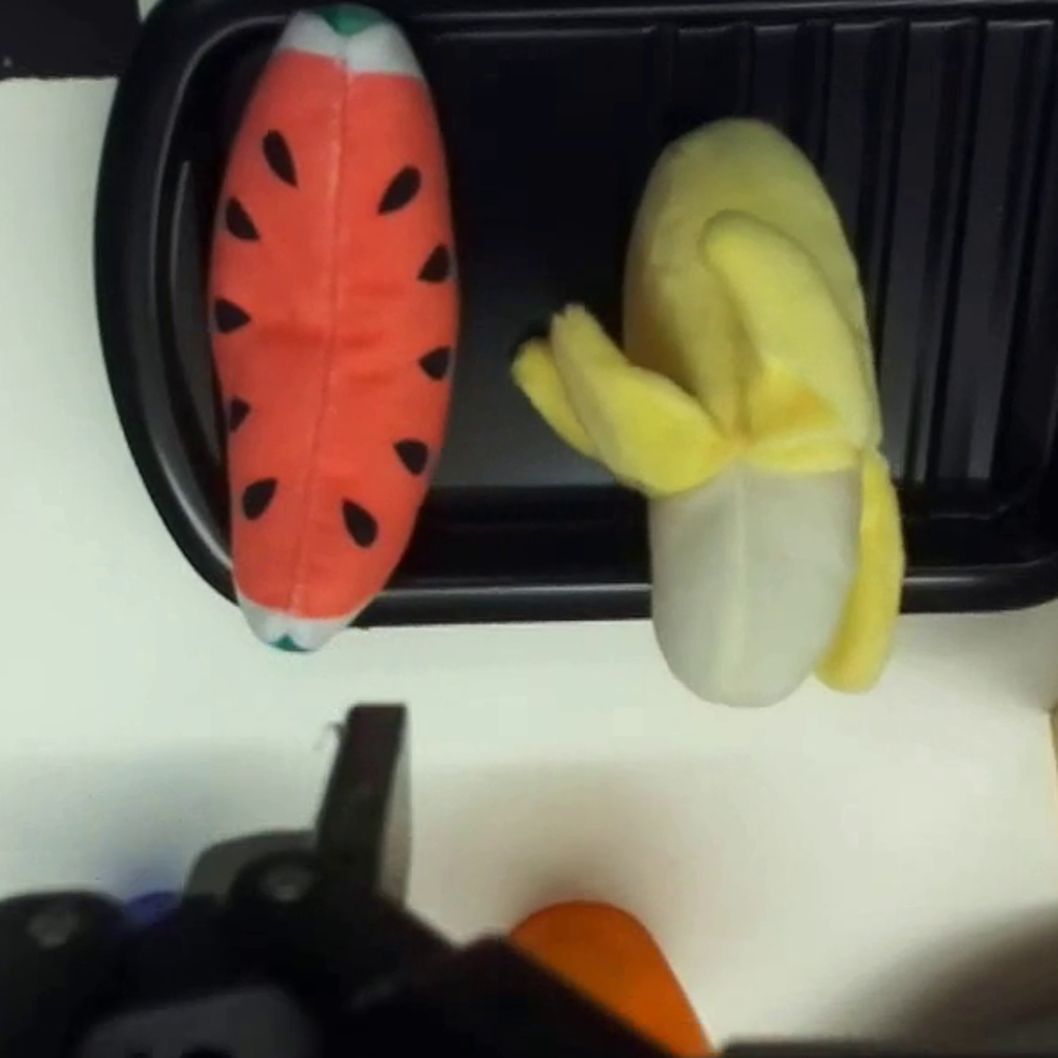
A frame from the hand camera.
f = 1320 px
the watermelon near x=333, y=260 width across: 5.4 cm
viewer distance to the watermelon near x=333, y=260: 27.2 cm
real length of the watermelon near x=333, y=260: 13.1 cm
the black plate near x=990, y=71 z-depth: 30.3 cm
